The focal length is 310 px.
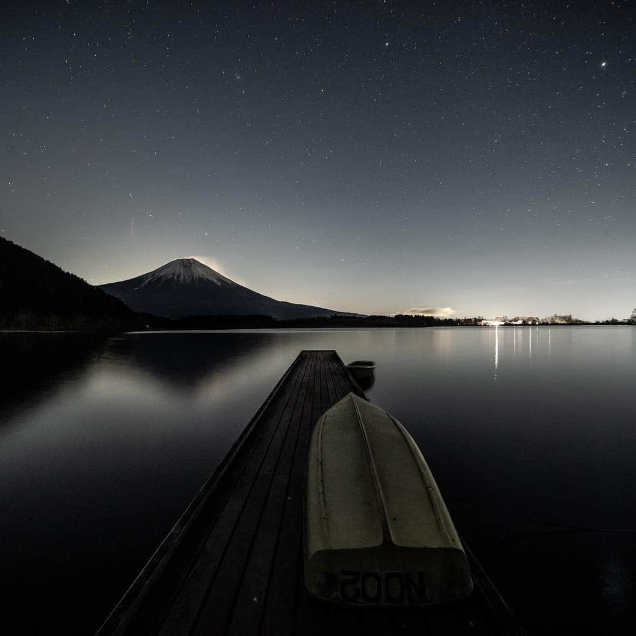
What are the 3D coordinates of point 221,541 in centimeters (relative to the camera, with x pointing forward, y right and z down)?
(369, -115, 266)

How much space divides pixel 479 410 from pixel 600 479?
6103 millimetres

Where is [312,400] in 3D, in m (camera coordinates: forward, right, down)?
(10.44, -0.19, 2.76)

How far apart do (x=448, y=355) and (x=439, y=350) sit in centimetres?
681

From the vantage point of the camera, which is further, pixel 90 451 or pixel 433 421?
pixel 433 421

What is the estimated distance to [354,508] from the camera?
3062mm

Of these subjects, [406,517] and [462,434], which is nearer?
[406,517]

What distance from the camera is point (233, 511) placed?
4.29 metres

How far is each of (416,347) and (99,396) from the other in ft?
130

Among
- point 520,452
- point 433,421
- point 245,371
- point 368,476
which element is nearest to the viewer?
point 368,476

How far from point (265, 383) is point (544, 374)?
2057 centimetres

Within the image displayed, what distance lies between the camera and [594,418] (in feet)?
41.8

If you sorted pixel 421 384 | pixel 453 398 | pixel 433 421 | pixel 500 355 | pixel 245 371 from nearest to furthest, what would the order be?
pixel 433 421, pixel 453 398, pixel 421 384, pixel 245 371, pixel 500 355

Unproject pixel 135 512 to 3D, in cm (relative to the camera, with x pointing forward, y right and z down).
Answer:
(622, -365, 390)

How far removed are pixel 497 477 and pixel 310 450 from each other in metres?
5.67

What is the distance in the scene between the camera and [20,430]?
11383 mm

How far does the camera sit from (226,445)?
10.1 meters

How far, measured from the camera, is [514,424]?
469 inches

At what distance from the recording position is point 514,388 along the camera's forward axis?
60.5ft

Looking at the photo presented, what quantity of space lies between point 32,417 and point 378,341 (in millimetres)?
52202

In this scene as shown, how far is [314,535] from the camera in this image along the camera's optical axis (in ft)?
9.50

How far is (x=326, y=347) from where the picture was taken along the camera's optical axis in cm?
4509
